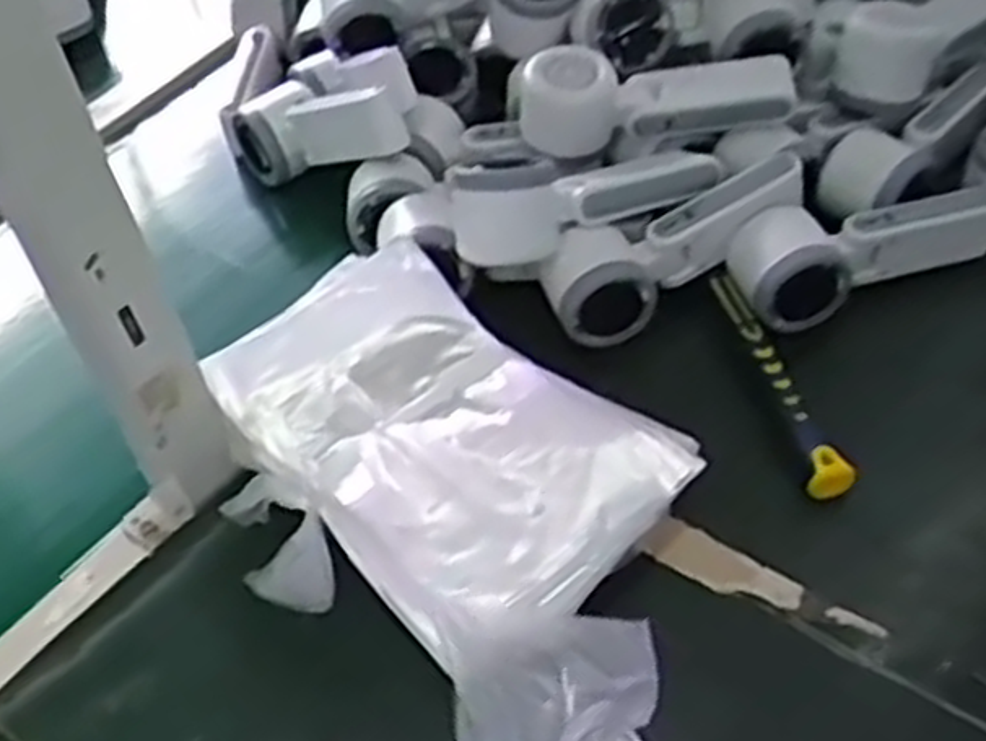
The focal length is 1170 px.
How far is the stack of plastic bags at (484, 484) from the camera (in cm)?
61.5
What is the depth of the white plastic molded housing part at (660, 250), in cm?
68.8
